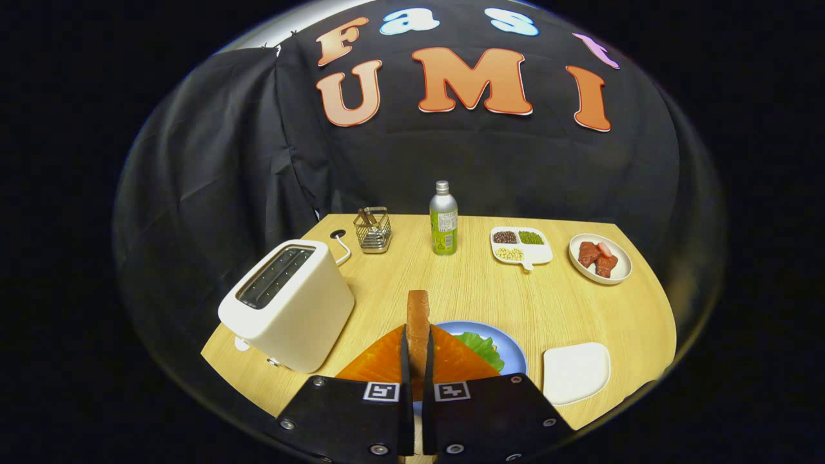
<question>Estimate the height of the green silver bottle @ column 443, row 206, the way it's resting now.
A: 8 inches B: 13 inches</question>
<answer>A</answer>
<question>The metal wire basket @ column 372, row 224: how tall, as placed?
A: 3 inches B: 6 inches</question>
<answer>B</answer>
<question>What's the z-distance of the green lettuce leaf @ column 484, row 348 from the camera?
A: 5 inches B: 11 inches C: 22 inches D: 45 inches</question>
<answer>B</answer>
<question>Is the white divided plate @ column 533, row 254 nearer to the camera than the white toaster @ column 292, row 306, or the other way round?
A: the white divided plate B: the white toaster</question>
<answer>B</answer>
